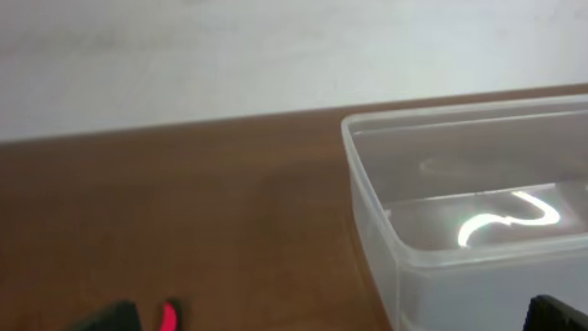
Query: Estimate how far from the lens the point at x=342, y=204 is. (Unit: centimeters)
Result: The camera is 40.9 centimeters from the point at x=342, y=204.
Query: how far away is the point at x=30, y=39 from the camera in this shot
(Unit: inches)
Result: It's roughly 21.8 inches from the lens.
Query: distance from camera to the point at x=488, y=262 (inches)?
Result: Looks like 8.1 inches.
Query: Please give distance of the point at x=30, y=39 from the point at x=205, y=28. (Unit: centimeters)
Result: The distance is about 21.7 centimeters.
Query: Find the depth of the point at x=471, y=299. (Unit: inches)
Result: The camera is 8.9 inches from the point at x=471, y=299.
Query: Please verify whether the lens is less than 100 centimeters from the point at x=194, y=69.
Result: Yes.
